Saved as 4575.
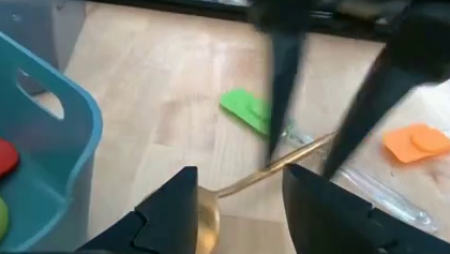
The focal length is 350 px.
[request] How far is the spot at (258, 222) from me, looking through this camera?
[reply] Approximately 0.207 metres
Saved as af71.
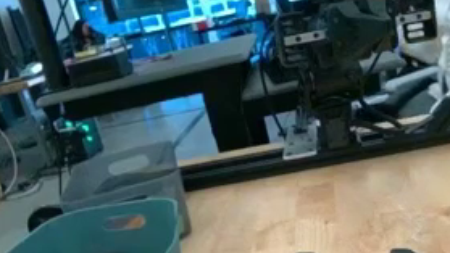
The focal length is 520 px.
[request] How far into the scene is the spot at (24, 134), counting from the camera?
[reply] Approximately 5.214 metres
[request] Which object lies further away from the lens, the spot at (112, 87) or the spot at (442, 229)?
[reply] The spot at (112, 87)
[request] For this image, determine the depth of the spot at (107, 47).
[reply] Approximately 1.246 metres
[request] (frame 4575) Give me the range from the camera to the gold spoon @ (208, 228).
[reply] Approximately 0.190 metres
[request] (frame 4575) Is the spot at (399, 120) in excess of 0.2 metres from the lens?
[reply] Yes
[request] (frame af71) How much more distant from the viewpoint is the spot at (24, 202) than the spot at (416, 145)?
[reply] Approximately 3.516 metres
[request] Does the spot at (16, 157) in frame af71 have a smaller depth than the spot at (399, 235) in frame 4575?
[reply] No
